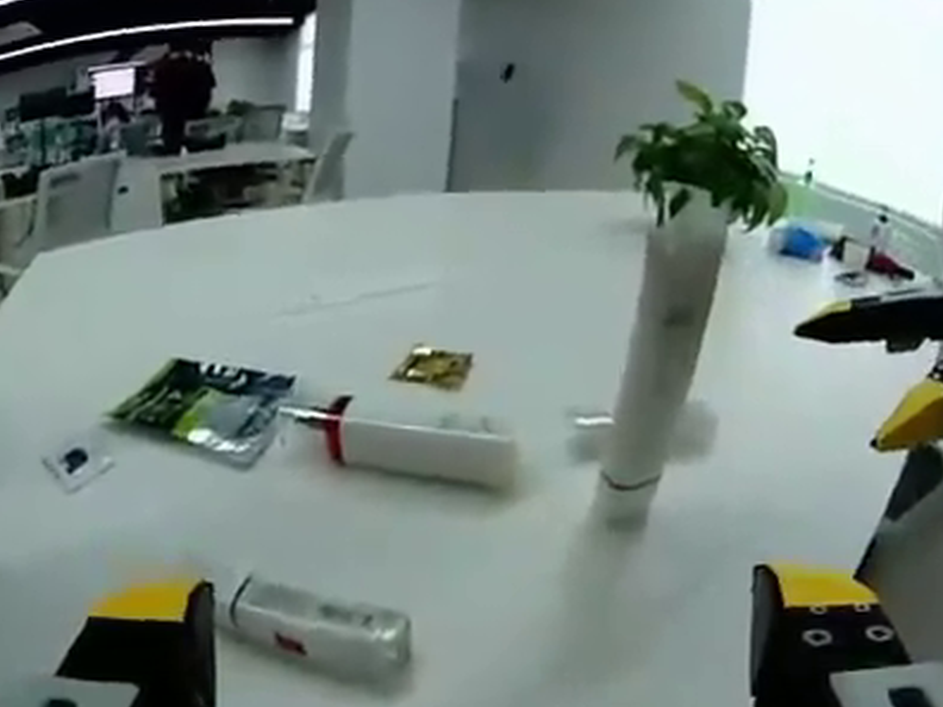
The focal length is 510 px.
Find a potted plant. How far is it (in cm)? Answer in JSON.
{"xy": [708, 155], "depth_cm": 90.8}
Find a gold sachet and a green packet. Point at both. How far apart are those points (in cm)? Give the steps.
Gold sachet: at (432, 367), depth: about 46.9 cm
Green packet: at (203, 408), depth: about 36.9 cm
Gap in the image plane: about 18.5 cm
Depth gap = 46.9 - 36.9 = 10.0 cm
Straight-line distance = sqrt(gap in the image plane^2 + depth gap^2) = sqrt(18.5^2 + 10.0^2) = 21.0 cm
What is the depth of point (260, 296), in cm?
60.4
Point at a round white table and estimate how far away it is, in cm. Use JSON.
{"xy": [494, 274], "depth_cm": 72.7}
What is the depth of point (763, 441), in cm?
39.2
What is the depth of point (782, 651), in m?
0.07
